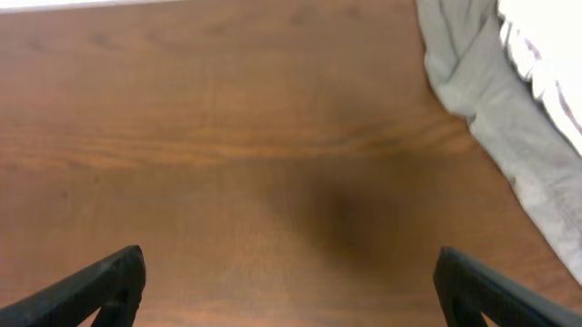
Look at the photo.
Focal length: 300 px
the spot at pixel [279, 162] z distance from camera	34.8 cm
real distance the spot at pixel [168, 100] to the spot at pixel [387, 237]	32.9 cm
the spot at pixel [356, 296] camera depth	27.3 cm
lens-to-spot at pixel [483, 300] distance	7.3 cm
